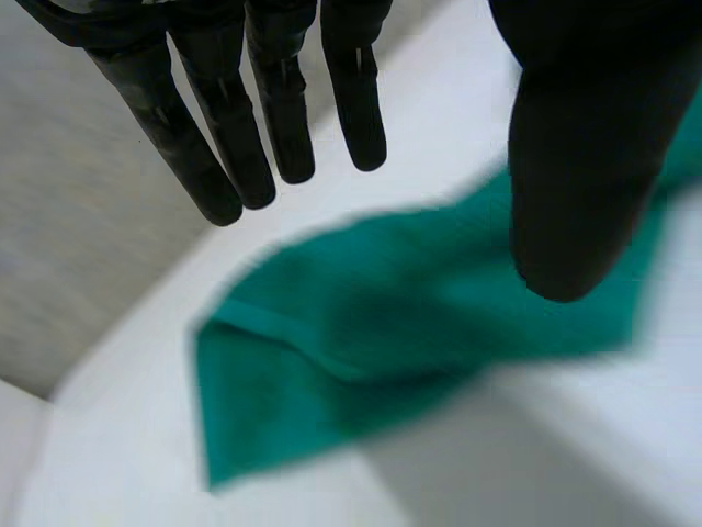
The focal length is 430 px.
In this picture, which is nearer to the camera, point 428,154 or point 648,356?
point 648,356

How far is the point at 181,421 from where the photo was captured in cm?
35.8

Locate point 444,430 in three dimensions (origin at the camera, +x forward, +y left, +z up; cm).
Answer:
(19.5, -4.2, -7.4)

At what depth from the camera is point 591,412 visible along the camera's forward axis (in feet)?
0.553

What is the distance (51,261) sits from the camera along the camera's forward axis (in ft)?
1.863

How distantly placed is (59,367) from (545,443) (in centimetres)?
66.8

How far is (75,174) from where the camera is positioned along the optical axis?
54.9cm

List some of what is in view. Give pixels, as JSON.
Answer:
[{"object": "towel", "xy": [396, 317]}]

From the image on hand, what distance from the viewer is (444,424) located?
197mm

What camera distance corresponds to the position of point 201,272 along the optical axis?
1.841ft

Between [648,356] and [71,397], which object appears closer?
[648,356]

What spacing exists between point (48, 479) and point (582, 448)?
0.519 m

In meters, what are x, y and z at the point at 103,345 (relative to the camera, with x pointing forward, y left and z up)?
(0.606, 0.352, -0.111)

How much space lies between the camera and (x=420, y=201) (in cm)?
35.6

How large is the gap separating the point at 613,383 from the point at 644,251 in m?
0.069

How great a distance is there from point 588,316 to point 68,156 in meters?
0.603

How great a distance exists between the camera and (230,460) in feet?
0.863

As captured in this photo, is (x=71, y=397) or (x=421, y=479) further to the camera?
(x=71, y=397)
